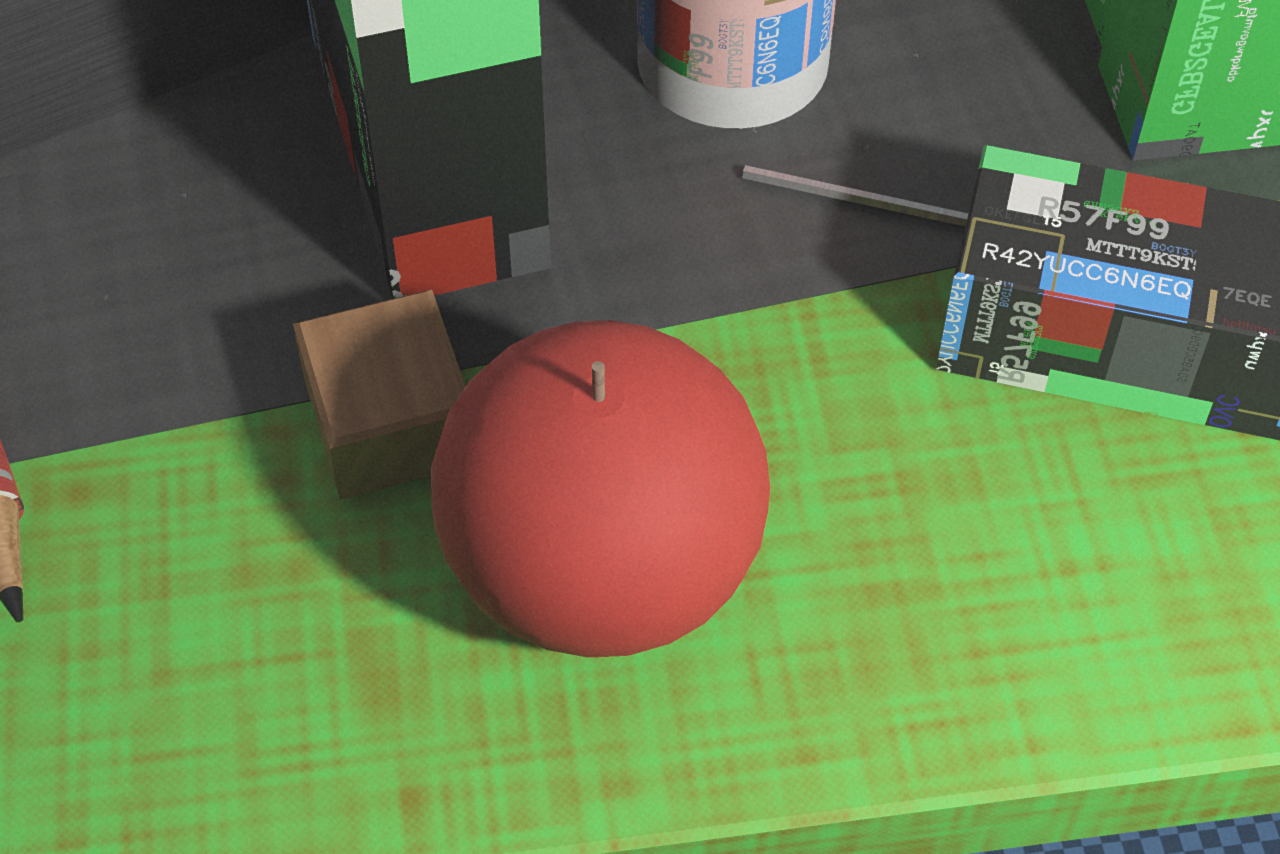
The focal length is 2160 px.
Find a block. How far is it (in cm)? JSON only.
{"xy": [380, 389], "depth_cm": 48.8}
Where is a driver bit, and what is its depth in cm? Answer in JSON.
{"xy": [855, 196], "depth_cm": 55.0}
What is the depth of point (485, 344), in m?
0.526
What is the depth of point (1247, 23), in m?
0.524
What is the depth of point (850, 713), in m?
0.468
